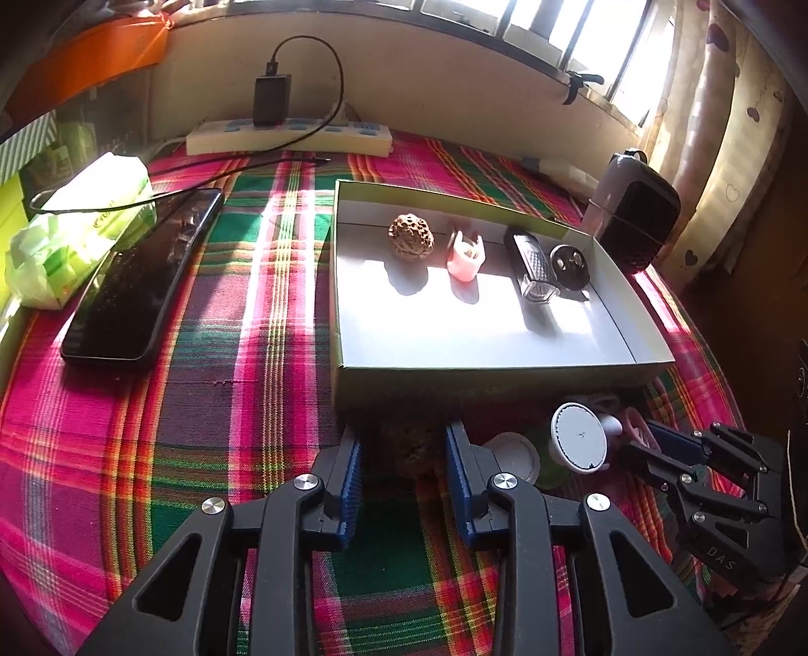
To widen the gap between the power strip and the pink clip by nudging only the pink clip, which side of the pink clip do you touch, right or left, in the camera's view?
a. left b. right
a
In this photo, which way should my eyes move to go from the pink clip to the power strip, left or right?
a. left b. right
a
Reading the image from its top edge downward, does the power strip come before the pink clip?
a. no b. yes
b
